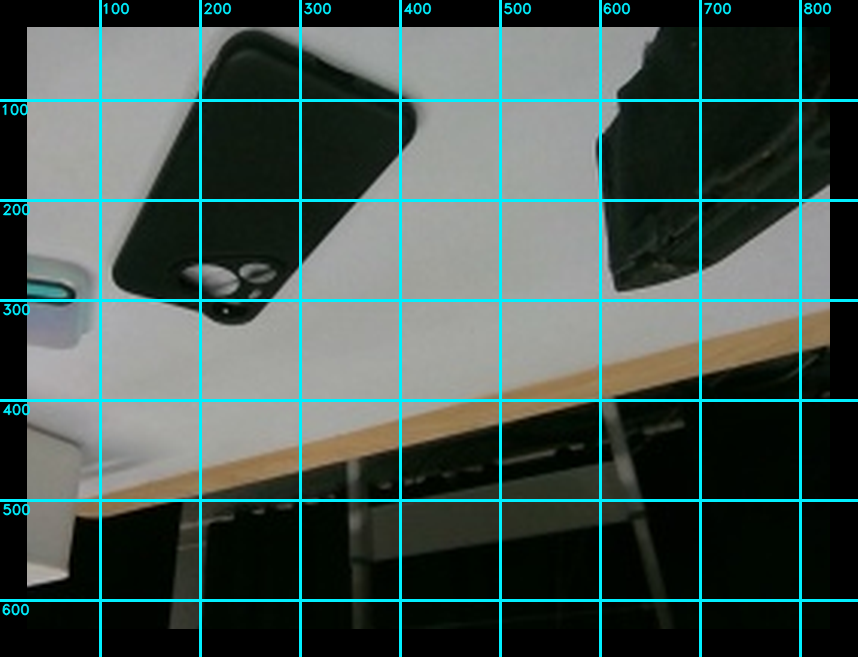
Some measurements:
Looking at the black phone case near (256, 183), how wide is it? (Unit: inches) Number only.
2.9

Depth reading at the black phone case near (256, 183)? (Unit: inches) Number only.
10.4

